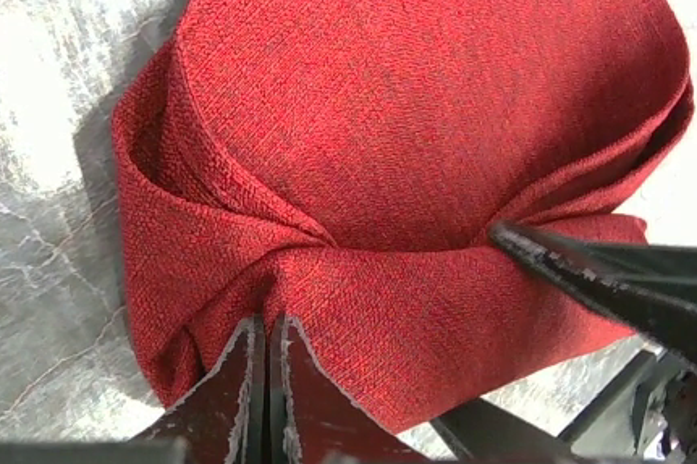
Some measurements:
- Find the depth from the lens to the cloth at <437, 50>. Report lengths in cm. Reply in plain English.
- The range from the camera to the cloth at <437, 50> is 18.7cm.
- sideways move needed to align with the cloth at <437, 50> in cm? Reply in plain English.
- The lateral move that lines the hand up with the cloth at <437, 50> is 5.0cm right.
